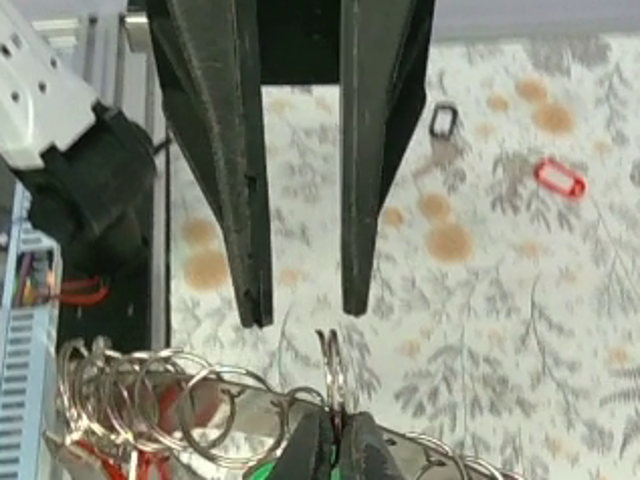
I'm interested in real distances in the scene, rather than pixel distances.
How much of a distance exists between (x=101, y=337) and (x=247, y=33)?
467 millimetres

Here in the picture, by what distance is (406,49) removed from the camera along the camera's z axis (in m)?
0.169

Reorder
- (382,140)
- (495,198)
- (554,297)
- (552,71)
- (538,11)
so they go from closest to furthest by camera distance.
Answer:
(382,140)
(554,297)
(495,198)
(552,71)
(538,11)

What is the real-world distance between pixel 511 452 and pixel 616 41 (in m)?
0.471

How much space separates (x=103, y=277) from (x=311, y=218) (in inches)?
7.02

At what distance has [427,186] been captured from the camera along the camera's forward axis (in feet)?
2.304

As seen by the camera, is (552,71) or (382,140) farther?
(552,71)

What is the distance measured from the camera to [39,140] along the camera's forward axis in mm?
513

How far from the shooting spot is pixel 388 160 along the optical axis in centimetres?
17.8

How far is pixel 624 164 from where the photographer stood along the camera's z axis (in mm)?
718

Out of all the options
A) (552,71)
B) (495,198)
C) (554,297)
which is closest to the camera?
(554,297)

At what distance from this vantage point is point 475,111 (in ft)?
2.483

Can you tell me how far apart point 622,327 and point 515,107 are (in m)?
0.247

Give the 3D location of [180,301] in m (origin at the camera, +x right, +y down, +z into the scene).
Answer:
(-0.111, 0.050, 0.634)

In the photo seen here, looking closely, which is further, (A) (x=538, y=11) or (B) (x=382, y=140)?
(A) (x=538, y=11)

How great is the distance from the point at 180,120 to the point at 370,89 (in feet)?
0.211

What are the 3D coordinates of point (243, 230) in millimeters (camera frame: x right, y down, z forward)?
(-15, -2, 163)

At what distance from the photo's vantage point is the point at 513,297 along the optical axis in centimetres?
63.3

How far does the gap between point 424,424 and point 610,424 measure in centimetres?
13.8

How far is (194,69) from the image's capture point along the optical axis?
16.3cm

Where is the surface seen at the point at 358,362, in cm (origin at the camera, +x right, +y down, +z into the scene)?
(3.0, 9.4, 60.0)

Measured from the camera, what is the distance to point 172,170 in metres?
0.716
